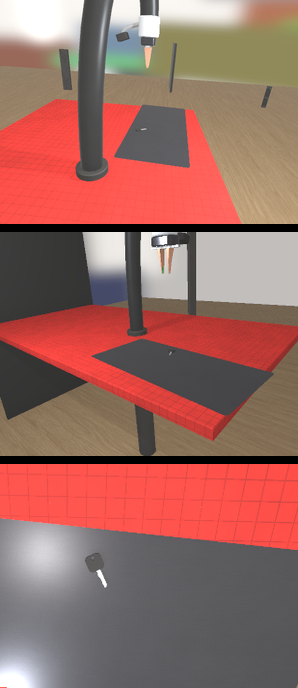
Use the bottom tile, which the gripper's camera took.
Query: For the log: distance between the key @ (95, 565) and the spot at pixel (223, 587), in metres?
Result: approx. 0.171 metres
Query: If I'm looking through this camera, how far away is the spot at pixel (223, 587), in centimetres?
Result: approx. 38.9 centimetres
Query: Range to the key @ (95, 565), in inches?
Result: approx. 13.6 inches
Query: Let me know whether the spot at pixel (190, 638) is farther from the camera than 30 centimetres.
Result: yes
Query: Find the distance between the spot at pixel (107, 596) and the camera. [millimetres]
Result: approx. 360 millimetres
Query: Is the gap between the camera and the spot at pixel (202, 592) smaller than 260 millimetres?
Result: no
